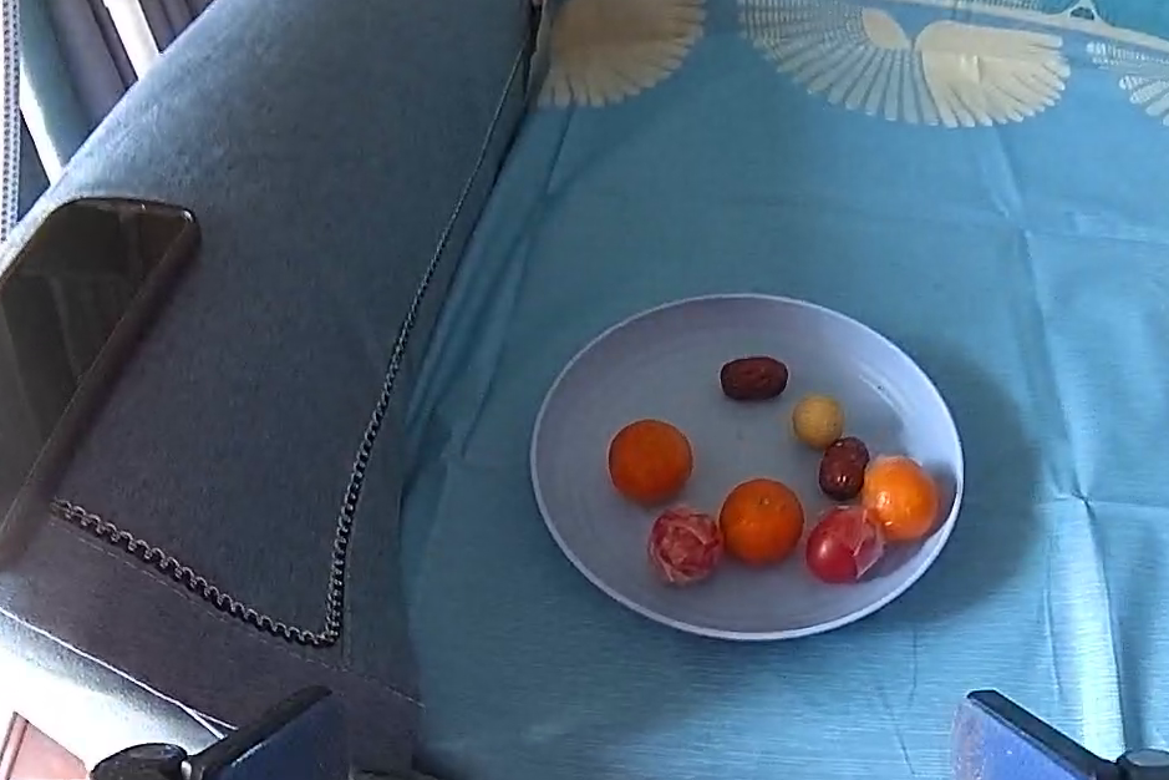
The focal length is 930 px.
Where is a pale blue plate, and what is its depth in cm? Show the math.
Position in the image: (659, 364)
Edges: (530, 467), (961, 467)
Apparent span = 961 − 530 = 431 px
Actual span ≈ 19.6 cm
Distance from the camera = focal length × actual span / apparent span = 930 × 19.6 / 431 = 42.3 cm
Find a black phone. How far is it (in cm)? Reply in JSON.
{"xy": [9, 398], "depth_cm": 26.3}
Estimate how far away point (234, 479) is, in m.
0.31
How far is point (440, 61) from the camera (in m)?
0.50
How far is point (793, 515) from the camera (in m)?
0.40
